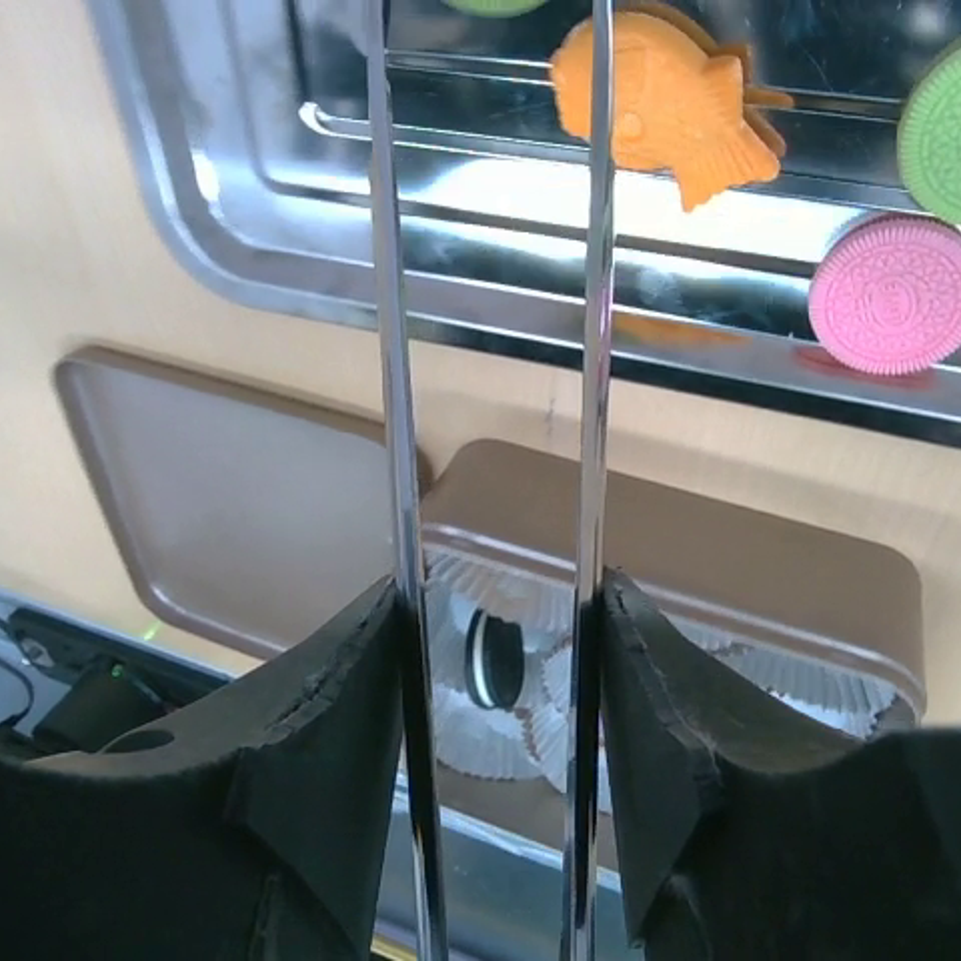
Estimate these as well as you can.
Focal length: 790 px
How far left/right must the TCP travel to sit in line with the pink cookie at 895,295?
Right 104 millimetres.

State the lateral offset of the fish-shaped orange cookie at 677,95 with respect to the gripper tips.
Right 41 millimetres.

remaining fingertip advance to the pink cookie at 895,295?
Approx. 94 millimetres.

